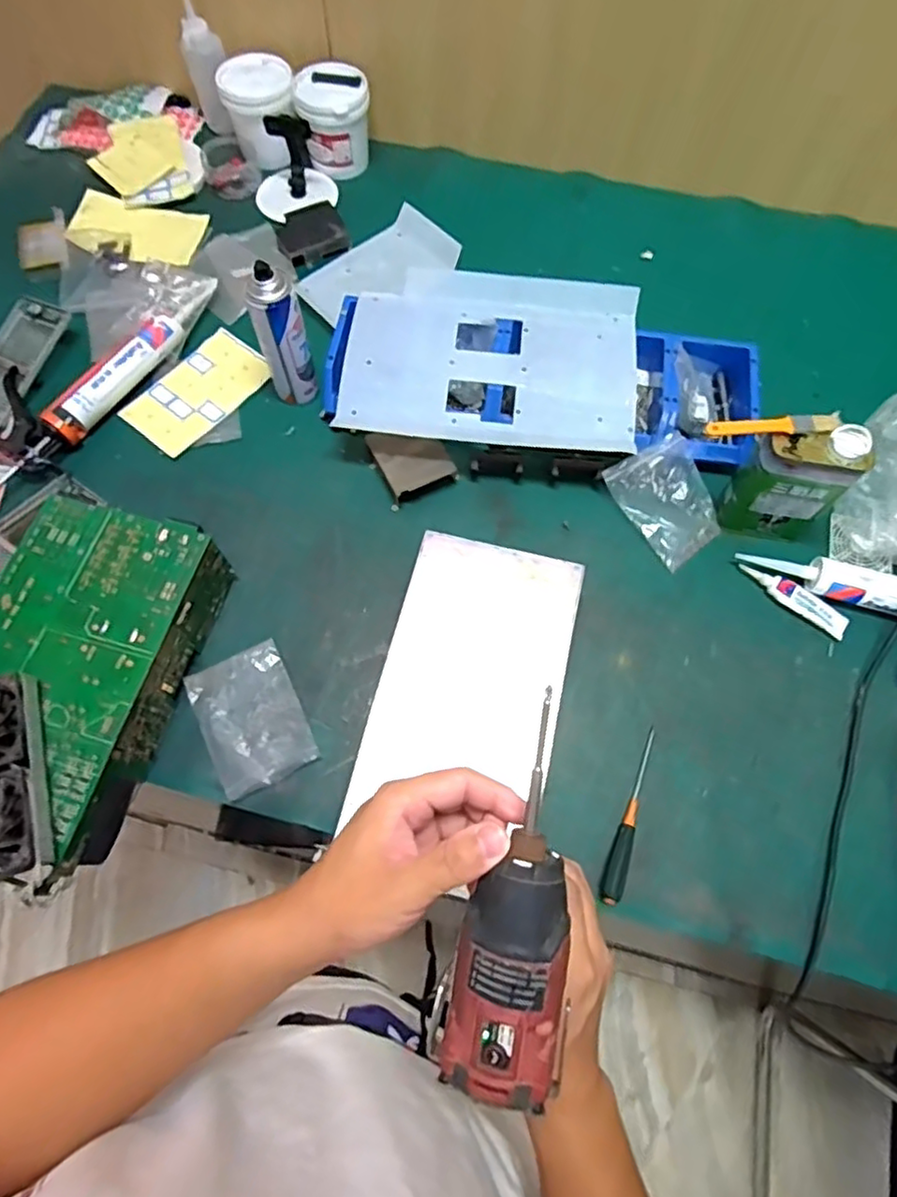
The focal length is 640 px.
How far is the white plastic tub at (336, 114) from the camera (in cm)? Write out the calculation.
Opposite edges: (338, 61), (338, 181)
Actual span across the view ≈ 21.6 cm
Span in pixels = 181 − 61 = 120 px
Distance = focal length × actual span ÷ span in pixels = 640 × 21.6 ÷ 120 = 115.2 cm
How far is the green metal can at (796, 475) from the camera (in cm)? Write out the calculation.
Opposite edges: (734, 531), (839, 425)
Actual span across the view ≈ 18.9 cm
Span in pixels = √((839 − 734)² + (531 − 425)²) = 149 px
Distance = focal length × actual span ÷ span in pixels = 640 × 18.9 ÷ 149 = 81.2 cm
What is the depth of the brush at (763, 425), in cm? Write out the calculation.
Opposite edges: (704, 430), (842, 423)
Actual span across the view ≈ 16.2 cm
Span in pixels = √((842 − 704)² + (430 − 423)²) = 138 px
Distance = focal length × actual span ÷ span in pixels = 640 × 16.2 ÷ 138 = 75.1 cm
